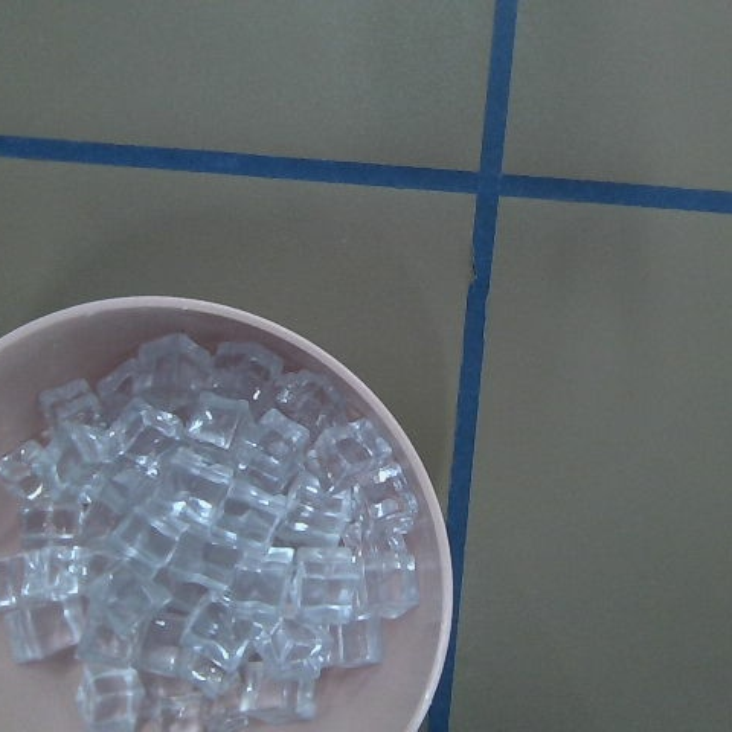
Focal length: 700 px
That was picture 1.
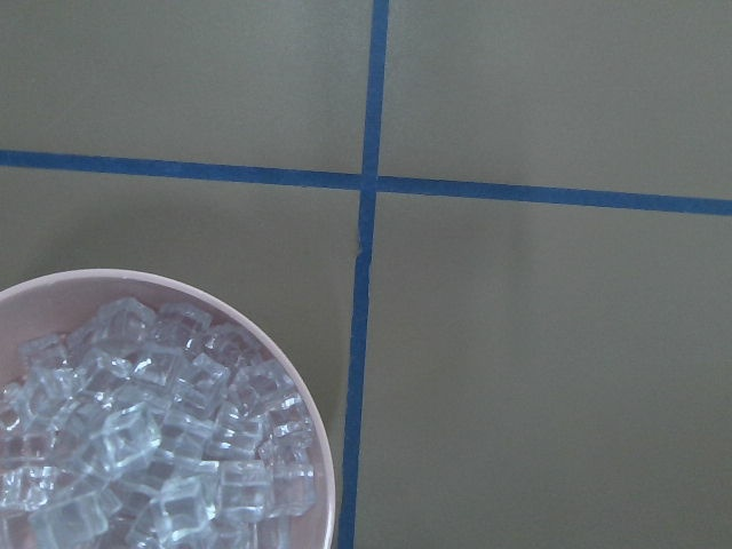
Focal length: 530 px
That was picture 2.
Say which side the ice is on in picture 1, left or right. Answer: left
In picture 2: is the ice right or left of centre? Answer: left
